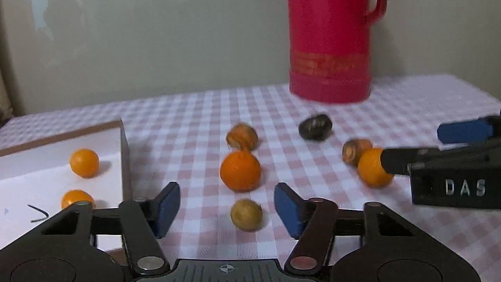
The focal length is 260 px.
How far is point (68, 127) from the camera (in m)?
0.414
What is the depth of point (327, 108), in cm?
38.2
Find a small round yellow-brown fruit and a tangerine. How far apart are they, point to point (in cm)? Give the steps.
Small round yellow-brown fruit: at (245, 213), depth: about 18.4 cm
Tangerine: at (240, 169), depth: about 22.7 cm
Difference across the image: about 2.6 cm
Depth difference = 22.7 - 18.4 = 4.3 cm
Total distance = sqrt(difference across the image^2 + depth difference^2) = sqrt(2.6^2 + 4.3^2) = 5.0 cm
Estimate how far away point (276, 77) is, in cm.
52.6
